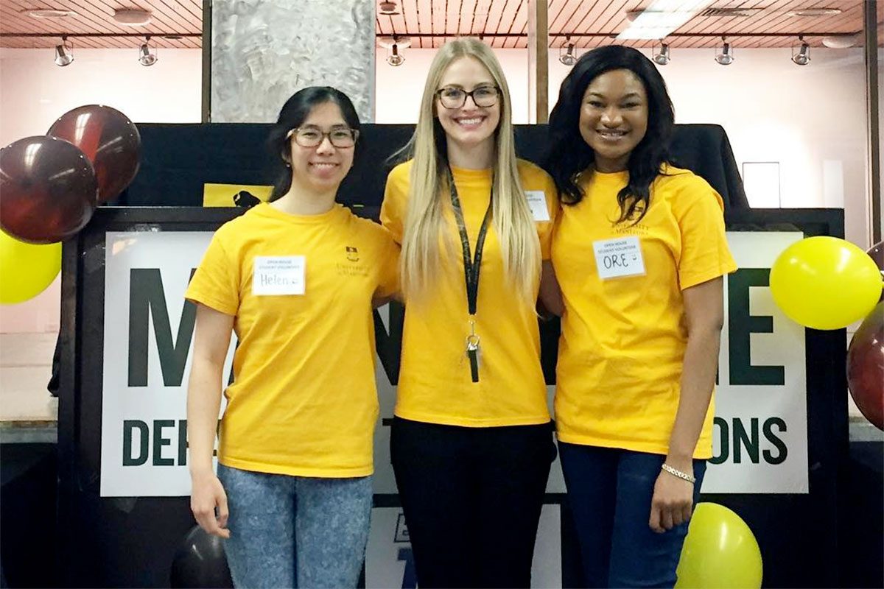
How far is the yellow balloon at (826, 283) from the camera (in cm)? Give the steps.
Endpoints: (769, 283), (883, 283)
Physical size ≈ 29.8 cm
Apparent size = 883 - 769 = 114 px
Focal length ≈ 700 px
Depth = focal length × physical size / apparent size = 700 × 29.8 / 114 = 183.0 cm
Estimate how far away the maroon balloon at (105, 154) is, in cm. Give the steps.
Endpoints: (68, 110), (126, 187)
Physical size ≈ 27.5 cm
Apparent size = √((126 - 68)² + (187 - 110)²) = 96 px
Depth = focal length × physical size / apparent size = 700 × 27.5 / 96 = 200.5 cm
